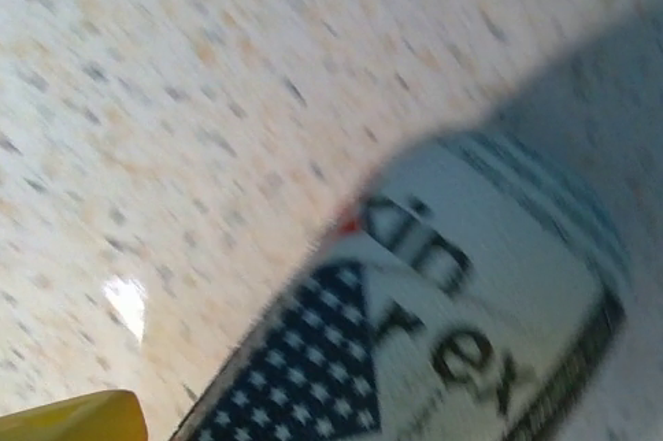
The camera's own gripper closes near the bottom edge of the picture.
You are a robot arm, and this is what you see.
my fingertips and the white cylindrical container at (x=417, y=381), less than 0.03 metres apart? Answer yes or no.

yes

